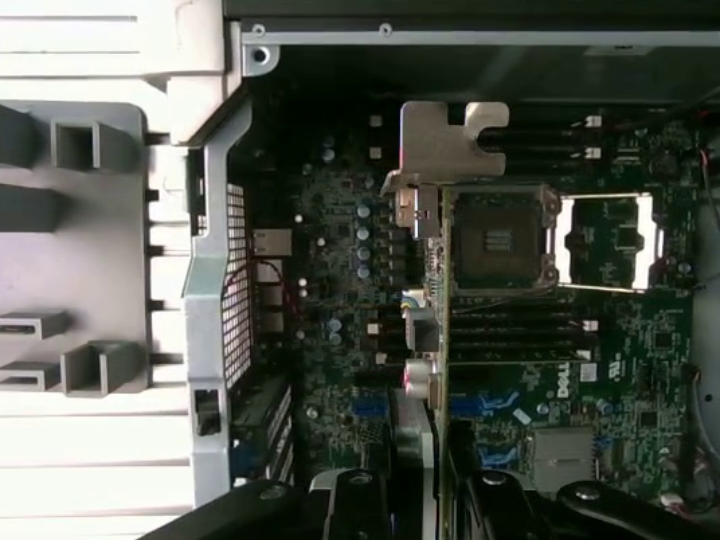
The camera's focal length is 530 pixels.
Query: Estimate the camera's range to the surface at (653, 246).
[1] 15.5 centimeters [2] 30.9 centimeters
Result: 2
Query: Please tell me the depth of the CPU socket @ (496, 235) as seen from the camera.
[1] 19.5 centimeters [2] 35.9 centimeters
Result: 2
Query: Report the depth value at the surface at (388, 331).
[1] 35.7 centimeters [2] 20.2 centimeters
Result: 1
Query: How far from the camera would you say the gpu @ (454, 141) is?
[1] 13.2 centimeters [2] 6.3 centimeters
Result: 1
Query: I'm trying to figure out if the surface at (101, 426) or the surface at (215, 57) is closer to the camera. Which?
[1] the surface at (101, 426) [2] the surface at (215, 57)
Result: 2
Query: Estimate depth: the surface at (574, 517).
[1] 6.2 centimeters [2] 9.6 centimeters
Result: 2
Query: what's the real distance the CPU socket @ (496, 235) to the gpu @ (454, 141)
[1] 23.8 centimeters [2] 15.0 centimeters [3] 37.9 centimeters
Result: 1
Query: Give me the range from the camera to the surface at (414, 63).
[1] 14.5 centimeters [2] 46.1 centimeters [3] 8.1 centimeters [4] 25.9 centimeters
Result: 4
